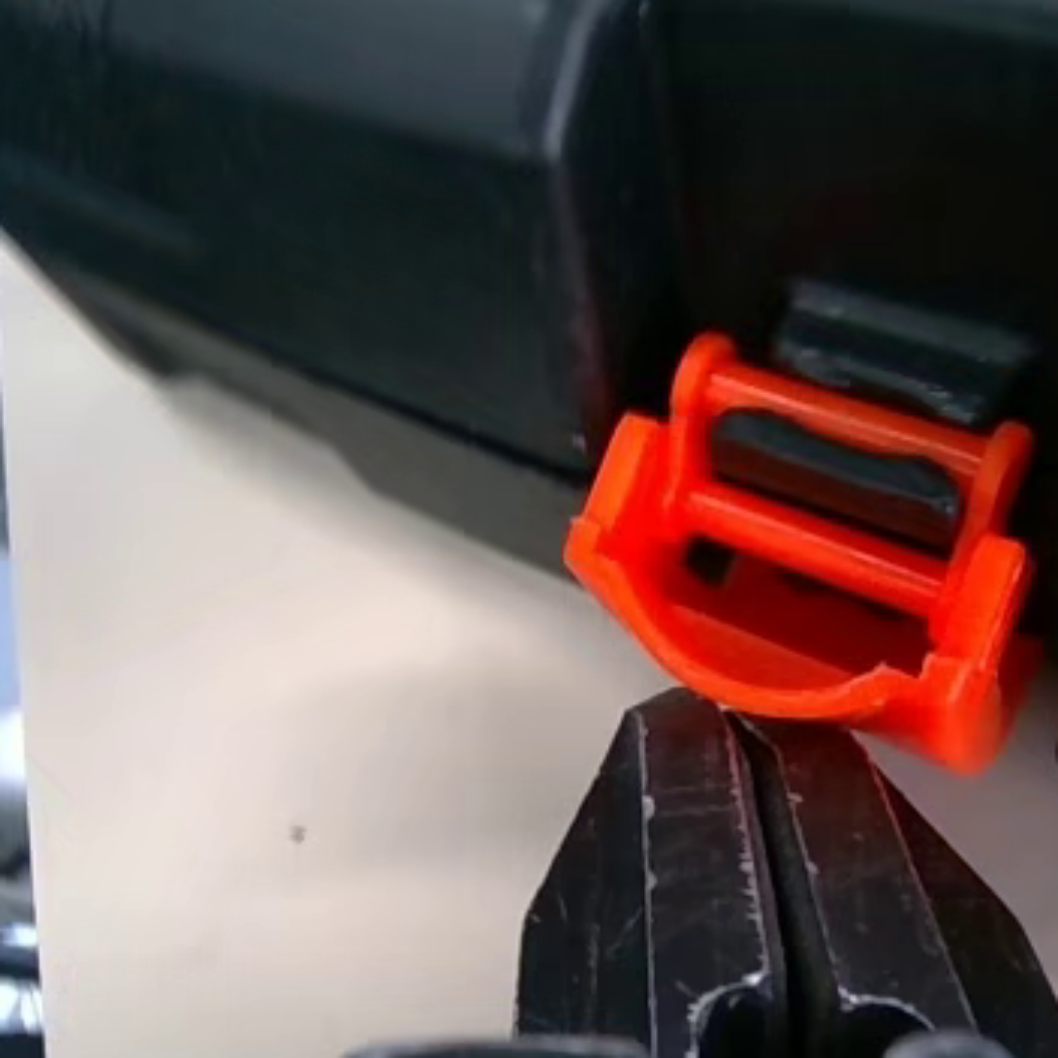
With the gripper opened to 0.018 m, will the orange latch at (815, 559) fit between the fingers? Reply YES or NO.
NO
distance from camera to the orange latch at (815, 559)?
3.1 in
